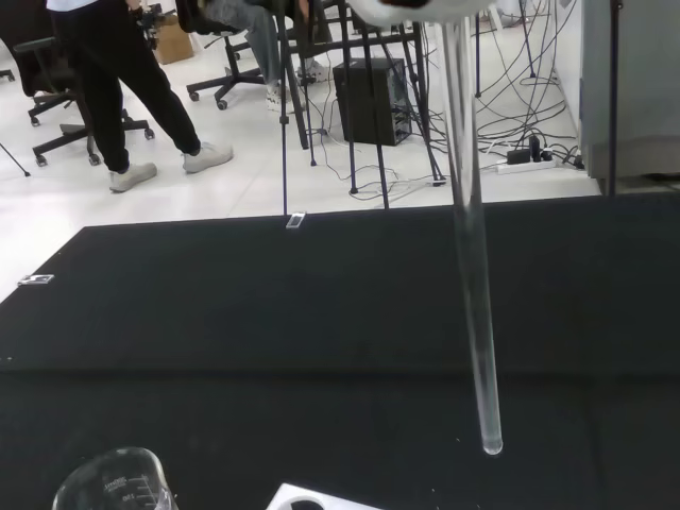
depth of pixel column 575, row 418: 0.52 m
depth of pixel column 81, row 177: 3.44 m
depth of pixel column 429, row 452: 0.52 m
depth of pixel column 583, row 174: 2.50 m
